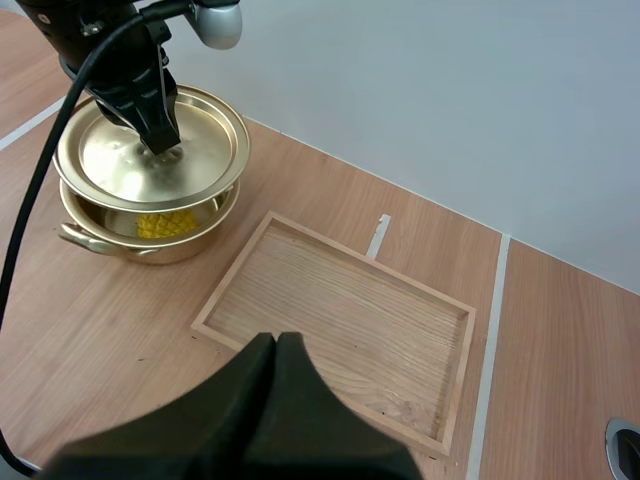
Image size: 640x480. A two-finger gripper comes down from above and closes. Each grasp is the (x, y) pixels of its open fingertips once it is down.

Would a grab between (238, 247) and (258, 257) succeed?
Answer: Yes

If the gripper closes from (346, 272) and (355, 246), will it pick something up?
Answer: Yes

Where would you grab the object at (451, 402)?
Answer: [[363, 278], [372, 257]]

